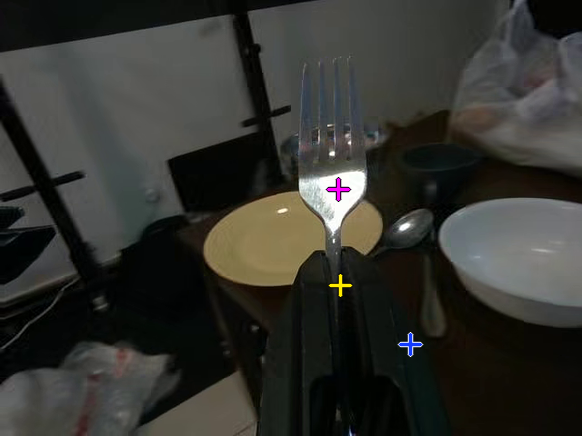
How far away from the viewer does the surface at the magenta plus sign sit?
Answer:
Around 121 millimeters.
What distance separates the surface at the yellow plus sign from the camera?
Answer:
Around 98 millimeters.
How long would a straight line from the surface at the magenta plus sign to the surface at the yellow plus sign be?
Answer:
Around 36 millimeters.
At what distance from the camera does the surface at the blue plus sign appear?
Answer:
Around 72 millimeters.
